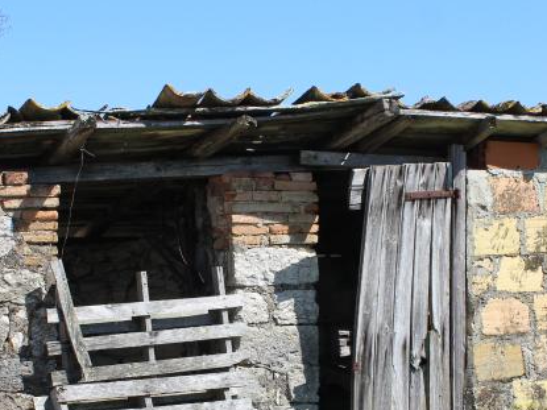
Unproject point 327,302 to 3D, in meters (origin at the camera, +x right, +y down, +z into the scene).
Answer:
(0.47, 0.85, 9.93)

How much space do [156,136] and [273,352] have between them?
1605 millimetres

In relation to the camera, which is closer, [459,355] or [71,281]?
[459,355]

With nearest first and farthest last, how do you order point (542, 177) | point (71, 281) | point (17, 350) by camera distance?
point (17, 350), point (542, 177), point (71, 281)

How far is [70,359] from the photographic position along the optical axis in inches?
272

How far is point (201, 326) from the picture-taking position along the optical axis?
7331mm

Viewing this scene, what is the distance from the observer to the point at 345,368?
28.9 ft

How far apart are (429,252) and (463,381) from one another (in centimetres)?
92

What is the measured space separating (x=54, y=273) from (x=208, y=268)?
129 cm

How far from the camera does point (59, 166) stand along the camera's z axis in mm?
7293

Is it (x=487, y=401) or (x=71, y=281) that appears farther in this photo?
(x=71, y=281)

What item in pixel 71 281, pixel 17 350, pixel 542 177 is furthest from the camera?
pixel 71 281

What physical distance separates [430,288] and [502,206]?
0.83 m

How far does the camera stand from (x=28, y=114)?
262 inches

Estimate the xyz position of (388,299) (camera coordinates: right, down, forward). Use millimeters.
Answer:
(772, 641, 7659)

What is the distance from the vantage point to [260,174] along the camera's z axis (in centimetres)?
756

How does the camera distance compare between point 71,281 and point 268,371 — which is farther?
point 71,281

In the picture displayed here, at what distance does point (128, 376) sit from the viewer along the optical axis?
700 cm

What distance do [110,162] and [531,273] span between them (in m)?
3.07

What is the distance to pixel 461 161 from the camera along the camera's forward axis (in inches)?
313

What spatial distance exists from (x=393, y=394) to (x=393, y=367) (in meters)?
0.19

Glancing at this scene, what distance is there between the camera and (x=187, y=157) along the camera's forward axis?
7.54 metres

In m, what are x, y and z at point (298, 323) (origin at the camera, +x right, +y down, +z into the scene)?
(0.17, 0.79, 7.54)
